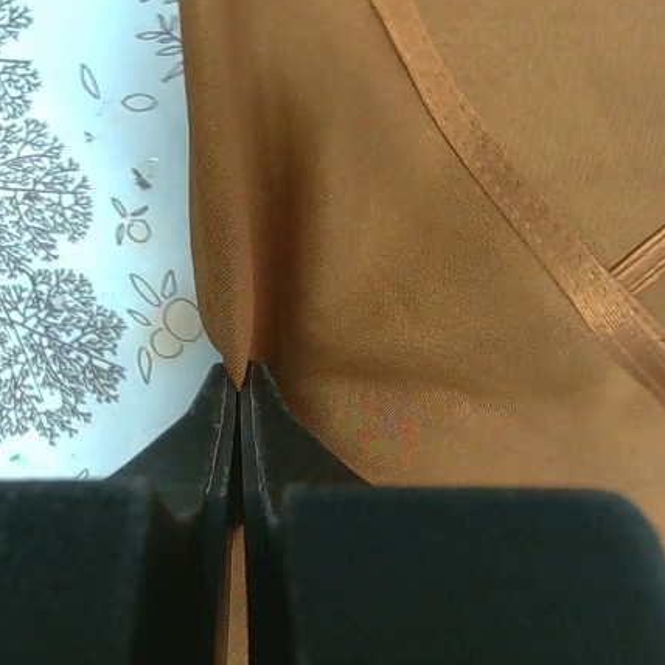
The forward distance from the fingertips along the gripper's pointing direction to the cloth at (468, 135) is 38 millimetres.
